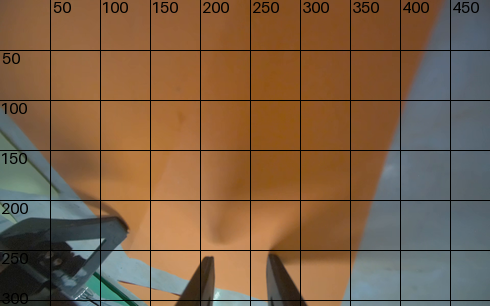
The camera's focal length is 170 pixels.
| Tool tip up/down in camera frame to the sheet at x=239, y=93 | Up |
